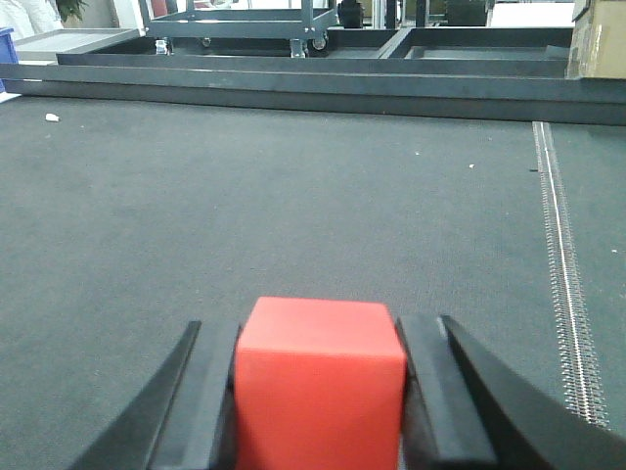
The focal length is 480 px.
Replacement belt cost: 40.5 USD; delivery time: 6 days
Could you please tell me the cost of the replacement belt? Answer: It is 40.5 USD.
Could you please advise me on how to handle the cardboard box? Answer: Please support it from underneath with both hands and keep it level when lifting it.
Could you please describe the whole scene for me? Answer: A dark gripper is at the bottom of the view with a bright red block between its fingers, above a wide, dark grey-green surface with a pale stitched-looking seam on the right. Beyond the surface's dark edge rail there are metal frames, some with caster wheels, and part of a cardboard box at the upper right.
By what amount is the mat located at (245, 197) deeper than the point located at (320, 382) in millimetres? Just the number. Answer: 626
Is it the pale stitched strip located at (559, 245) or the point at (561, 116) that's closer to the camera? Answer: pale stitched strip located at (559, 245)
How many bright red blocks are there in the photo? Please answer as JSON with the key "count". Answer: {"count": 1}
